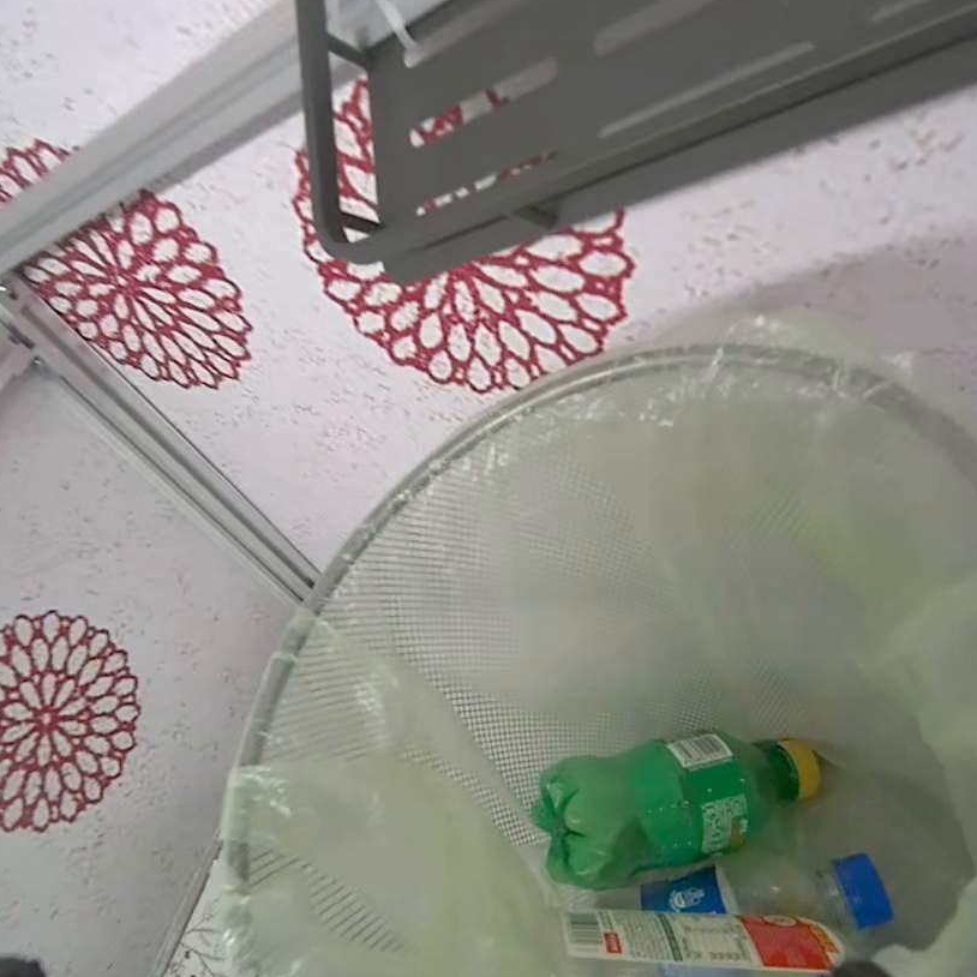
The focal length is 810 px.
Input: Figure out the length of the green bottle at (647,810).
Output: 15.9 cm
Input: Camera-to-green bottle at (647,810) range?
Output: 43.0 cm
